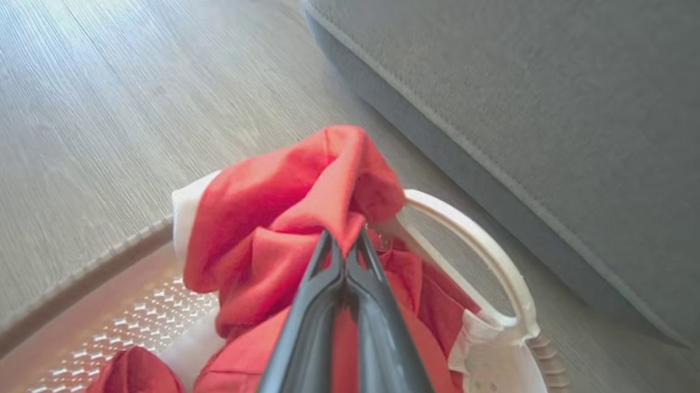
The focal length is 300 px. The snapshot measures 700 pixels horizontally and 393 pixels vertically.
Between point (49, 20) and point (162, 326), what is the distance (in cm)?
48.1

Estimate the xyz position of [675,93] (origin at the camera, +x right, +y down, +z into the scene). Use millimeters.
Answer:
(179, -57, 152)

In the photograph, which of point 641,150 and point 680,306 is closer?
point 641,150

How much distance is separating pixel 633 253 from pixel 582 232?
36 mm

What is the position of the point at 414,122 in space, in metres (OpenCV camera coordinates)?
(0.066, -0.076, 0.305)

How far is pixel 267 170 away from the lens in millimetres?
153

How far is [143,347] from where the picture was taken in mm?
193

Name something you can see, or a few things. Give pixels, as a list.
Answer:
- red clothing (306, 199)

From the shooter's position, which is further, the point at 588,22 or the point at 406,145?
the point at 406,145

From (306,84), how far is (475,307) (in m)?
0.35

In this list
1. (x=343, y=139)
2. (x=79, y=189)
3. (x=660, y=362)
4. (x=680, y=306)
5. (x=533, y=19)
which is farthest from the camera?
(x=660, y=362)

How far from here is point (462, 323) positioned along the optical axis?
190 millimetres

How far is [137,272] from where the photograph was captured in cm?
15.5

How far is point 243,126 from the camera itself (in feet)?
1.20

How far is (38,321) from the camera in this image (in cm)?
12.8

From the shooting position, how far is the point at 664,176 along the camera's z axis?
175mm

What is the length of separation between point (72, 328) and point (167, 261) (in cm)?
5.3

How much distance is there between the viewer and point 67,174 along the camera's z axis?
302 mm
